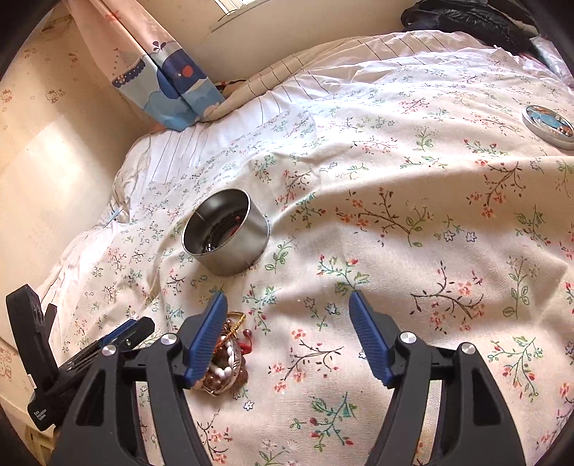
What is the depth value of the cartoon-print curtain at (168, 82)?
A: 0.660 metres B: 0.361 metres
A
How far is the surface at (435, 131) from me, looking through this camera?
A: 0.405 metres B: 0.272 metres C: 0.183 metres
C
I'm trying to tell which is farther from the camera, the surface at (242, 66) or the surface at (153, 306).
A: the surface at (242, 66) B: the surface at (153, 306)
A
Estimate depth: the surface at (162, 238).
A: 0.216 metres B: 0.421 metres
B
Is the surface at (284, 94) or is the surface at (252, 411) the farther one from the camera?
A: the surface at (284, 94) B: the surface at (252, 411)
A
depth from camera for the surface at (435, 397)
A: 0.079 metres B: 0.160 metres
A
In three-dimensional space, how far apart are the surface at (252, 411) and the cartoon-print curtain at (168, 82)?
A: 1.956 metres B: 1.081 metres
B
